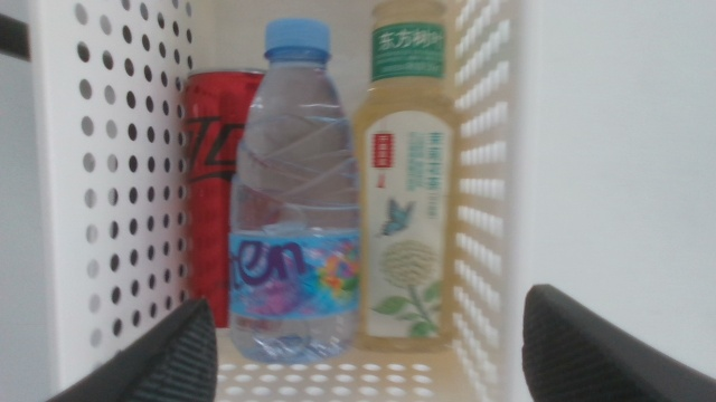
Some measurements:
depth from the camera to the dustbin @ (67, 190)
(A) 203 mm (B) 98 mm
A
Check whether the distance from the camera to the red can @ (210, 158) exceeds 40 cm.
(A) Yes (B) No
B
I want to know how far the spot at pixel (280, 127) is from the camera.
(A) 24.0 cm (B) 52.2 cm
A
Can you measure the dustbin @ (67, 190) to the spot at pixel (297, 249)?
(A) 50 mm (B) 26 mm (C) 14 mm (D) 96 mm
D
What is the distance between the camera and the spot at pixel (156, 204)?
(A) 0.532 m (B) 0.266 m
B
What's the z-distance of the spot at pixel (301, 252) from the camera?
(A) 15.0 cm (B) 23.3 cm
B
